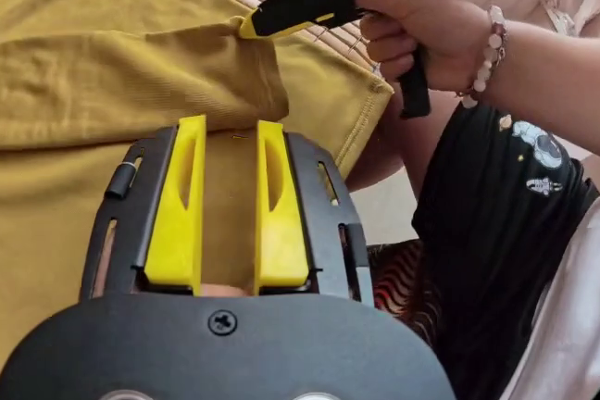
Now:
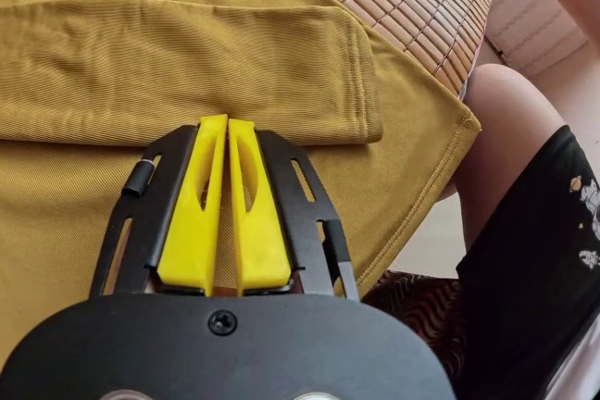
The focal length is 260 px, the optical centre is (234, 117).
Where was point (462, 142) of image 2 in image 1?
[376, 104]
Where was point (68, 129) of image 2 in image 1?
[38, 136]
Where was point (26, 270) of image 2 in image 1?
[11, 252]
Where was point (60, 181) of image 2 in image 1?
[36, 174]
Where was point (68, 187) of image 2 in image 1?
[43, 178]
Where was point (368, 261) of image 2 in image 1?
hidden
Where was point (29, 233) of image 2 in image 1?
[13, 220]
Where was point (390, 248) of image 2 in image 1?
hidden
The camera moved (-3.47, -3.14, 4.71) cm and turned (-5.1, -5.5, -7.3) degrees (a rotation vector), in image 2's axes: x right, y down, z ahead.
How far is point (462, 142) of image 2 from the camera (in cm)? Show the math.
Same point in image 1: (376, 104)
Lens distortion: too large to triangulate
Depth: about 18.1 cm
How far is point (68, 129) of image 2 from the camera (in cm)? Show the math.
Same point in image 1: (38, 136)
Lens distortion: too large to triangulate
Depth: about 15.7 cm
